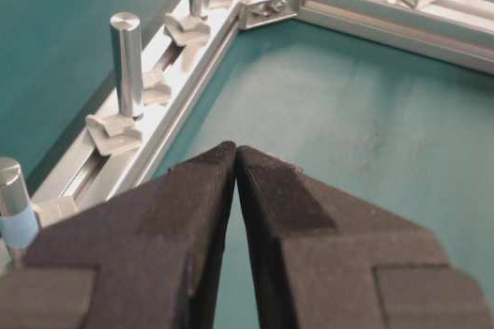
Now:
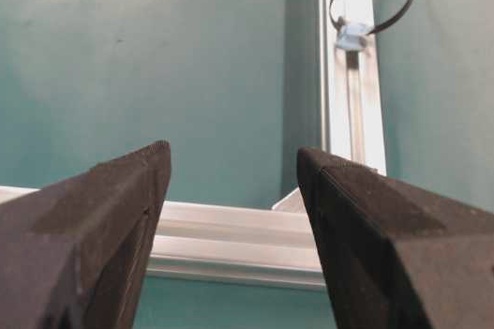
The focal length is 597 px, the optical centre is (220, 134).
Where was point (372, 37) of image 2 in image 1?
out of view
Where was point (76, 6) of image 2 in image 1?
hidden
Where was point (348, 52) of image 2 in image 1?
out of view
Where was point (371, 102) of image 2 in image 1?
out of view
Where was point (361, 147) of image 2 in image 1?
out of view
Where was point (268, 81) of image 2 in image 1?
out of view
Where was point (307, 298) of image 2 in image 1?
out of view
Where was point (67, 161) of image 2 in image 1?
out of view
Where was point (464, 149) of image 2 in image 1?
out of view
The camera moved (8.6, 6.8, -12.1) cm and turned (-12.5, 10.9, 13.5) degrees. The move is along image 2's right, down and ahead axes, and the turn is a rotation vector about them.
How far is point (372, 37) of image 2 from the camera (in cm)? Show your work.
Same point in image 1: out of view, so can't triangulate
Depth by eye: about 36.3 cm
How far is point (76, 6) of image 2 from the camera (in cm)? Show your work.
Same point in image 1: hidden, so can't triangulate
Depth by eye: about 39.9 cm
